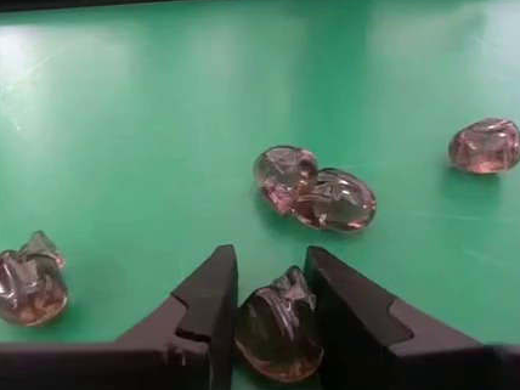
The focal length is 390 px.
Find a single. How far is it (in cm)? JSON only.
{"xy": [485, 146], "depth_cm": 12.5}
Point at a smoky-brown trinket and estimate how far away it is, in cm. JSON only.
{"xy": [276, 333], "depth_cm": 8.6}
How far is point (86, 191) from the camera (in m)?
0.14
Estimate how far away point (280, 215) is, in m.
0.13
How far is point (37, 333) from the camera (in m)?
0.10
